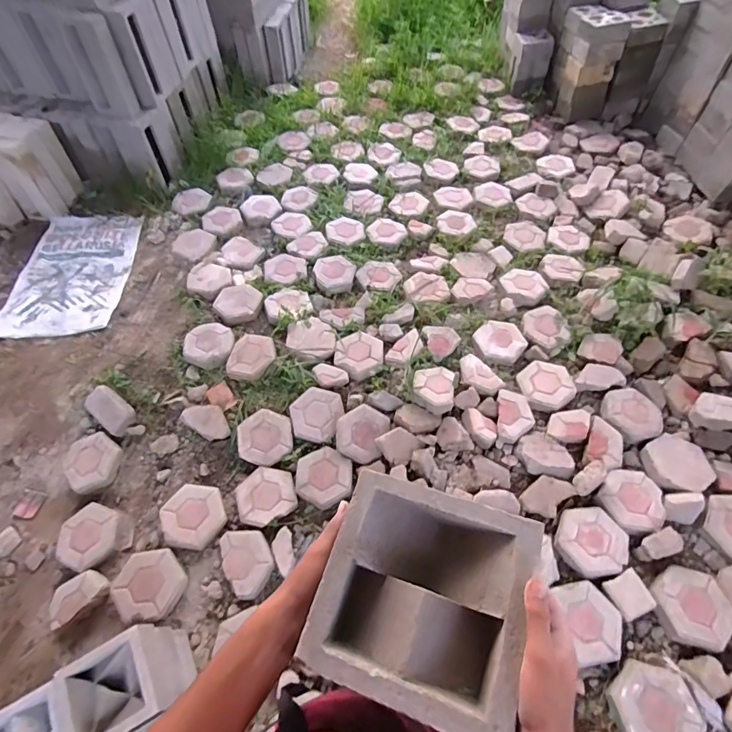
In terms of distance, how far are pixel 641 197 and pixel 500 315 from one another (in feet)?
3.602

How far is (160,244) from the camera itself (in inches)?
88.25

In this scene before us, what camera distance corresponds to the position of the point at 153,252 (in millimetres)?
2224

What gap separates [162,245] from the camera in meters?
2.232

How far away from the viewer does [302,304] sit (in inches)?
75.51

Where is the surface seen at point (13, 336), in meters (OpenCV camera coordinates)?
(-1.505, -0.125, 1.830)

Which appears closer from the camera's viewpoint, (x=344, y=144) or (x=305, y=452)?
(x=305, y=452)

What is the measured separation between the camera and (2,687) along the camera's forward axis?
1.313m

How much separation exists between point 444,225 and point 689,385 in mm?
1278

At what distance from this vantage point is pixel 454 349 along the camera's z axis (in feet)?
5.855

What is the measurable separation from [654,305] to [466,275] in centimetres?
79.2

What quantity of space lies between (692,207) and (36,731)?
315.6 centimetres

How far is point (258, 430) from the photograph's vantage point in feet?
5.346

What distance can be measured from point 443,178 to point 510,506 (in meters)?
1.827

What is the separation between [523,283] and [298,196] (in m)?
1.306

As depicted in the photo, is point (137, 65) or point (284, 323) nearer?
point (284, 323)

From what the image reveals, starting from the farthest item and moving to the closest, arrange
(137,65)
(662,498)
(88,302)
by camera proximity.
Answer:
(137,65), (88,302), (662,498)

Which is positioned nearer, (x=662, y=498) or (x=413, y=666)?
(x=413, y=666)

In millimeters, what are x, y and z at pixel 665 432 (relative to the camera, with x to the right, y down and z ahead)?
(1079, 240, 1546)

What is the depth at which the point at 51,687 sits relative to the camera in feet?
3.351

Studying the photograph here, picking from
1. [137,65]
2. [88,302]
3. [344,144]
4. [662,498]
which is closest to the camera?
[662,498]

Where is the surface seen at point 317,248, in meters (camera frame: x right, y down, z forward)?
(-0.245, -0.586, 2.146)

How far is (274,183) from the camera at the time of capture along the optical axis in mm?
2453
